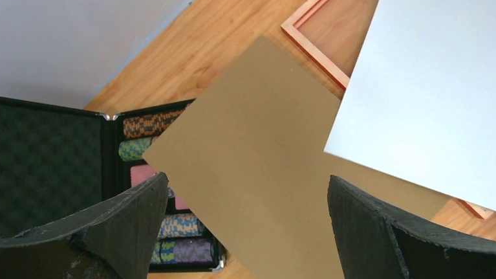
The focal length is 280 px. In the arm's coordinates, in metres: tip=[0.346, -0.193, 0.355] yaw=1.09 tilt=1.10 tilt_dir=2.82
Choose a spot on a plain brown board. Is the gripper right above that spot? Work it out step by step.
Plain brown board: pixel (238, 155)
Spot straight below the gripper: (301, 193)
Offset right in the image ≈ -0.100 m
Offset up in the image ≈ 0.063 m
Image right, in the arm's axes = (cos(yaw), sin(yaw)) = (cos(1.09), sin(1.09)) = (0.462, 0.887)
Image up, in the arm's axes = (-sin(yaw), cos(yaw)) = (-0.887, 0.462)
Move = offset right · image right + offset up · image up = -0.100 · (0.462, 0.887) + 0.063 · (-0.887, 0.462) = (-0.102, -0.060) m
Goal = tip + move = (0.346, -0.193) + (-0.102, -0.060) = (0.244, -0.253) m
Distance to move = √((-0.102)² + (-0.060)²) = 0.118 m
Lined up (within 0.02 m)? 0.118 ≥ 0.02, so no
